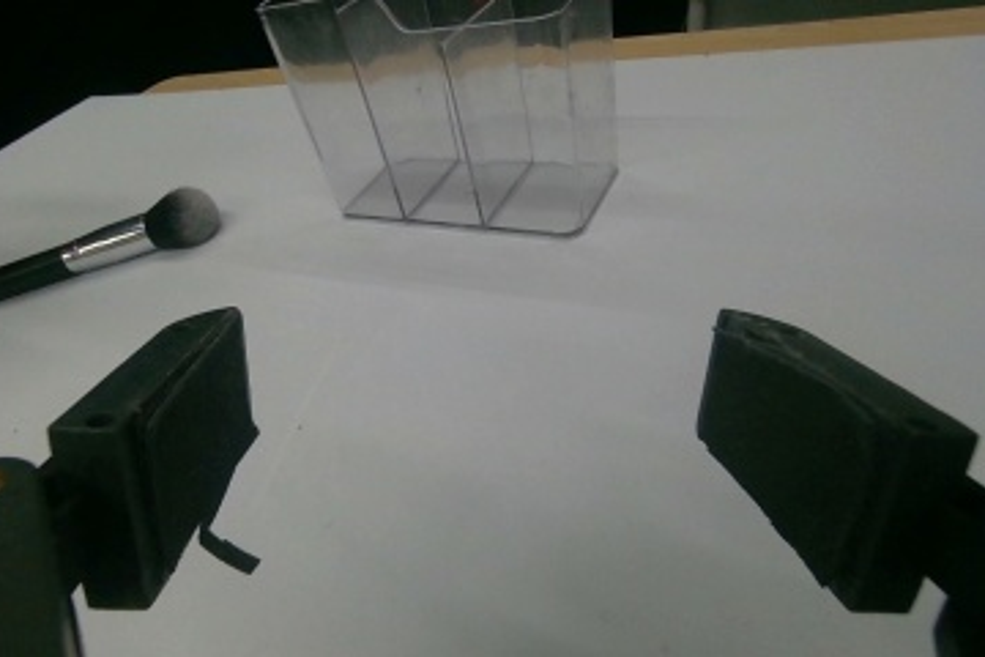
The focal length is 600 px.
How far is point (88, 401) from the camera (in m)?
0.071
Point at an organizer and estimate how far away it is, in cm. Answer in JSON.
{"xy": [455, 88], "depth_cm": 21.5}
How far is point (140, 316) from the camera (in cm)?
28.0
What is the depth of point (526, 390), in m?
0.190
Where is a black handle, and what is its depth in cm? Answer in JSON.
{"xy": [39, 269], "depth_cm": 32.0}
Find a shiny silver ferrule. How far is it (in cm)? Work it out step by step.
Location: (116, 242)
Endpoints: (63, 262), (143, 233)
Apparent span = √((143 - 63)² + (262 - 233)²) = 85 px
True span ≈ 4.8 cm
Distance from the camera = focal length × true span / apparent span = 600 × 4.8 / 85 = 33.9 cm
